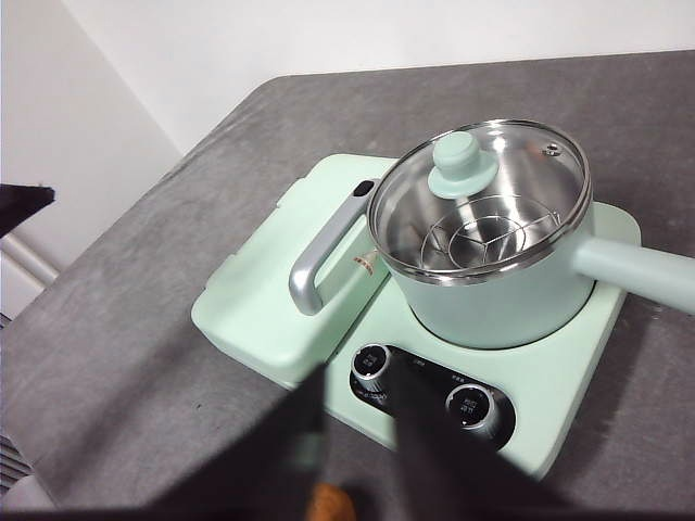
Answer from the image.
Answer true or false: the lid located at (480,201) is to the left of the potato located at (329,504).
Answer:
False.
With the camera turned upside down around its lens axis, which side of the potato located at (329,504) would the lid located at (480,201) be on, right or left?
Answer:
Left.
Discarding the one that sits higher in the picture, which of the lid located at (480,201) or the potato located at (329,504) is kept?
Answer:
The potato.
